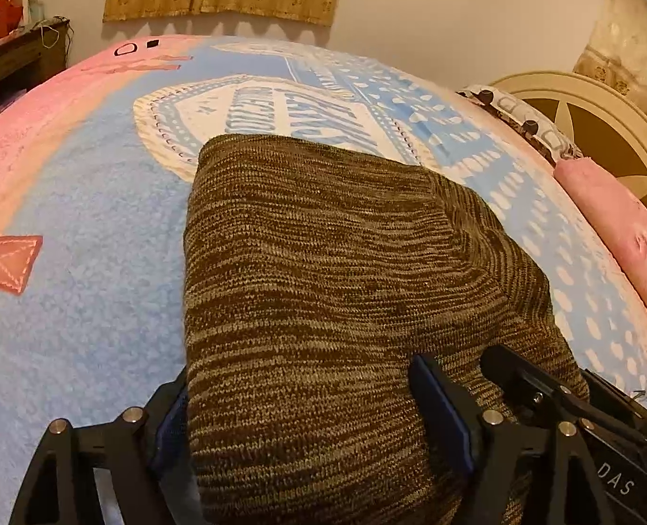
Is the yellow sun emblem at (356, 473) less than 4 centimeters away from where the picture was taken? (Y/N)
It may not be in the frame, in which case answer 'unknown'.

unknown

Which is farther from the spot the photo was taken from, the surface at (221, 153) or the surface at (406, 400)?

the surface at (221, 153)

